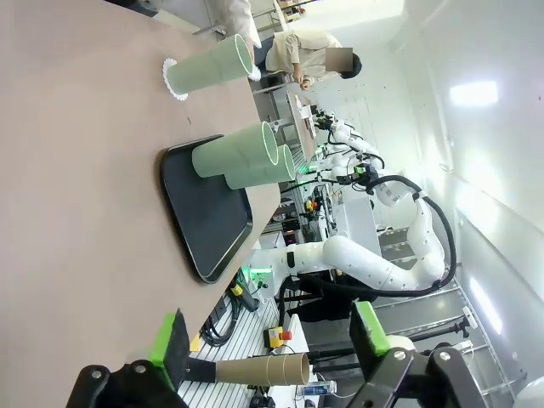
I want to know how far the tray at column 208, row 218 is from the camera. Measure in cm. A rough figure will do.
about 62 cm
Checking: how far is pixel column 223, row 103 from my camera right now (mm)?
about 822 mm
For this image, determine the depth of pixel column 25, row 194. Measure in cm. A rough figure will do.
about 25 cm
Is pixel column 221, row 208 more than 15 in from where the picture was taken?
yep
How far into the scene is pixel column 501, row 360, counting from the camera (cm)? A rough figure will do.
about 242 cm
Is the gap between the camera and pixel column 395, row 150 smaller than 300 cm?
nope
